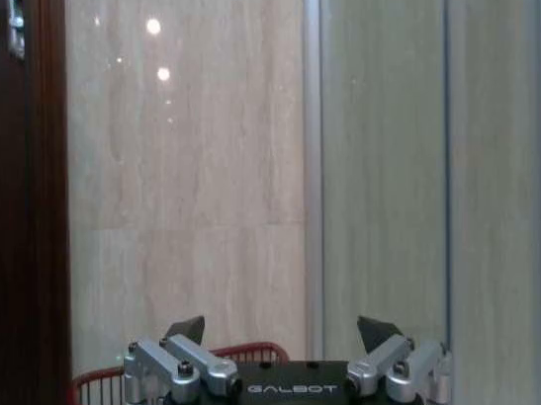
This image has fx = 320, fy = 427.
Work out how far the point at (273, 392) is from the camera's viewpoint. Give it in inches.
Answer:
5.0
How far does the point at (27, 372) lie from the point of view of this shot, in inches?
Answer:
26.9
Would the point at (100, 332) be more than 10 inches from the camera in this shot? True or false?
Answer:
true
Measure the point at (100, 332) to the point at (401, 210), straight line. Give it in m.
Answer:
0.584
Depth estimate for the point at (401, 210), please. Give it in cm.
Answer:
48.0
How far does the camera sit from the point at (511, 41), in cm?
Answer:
34.4
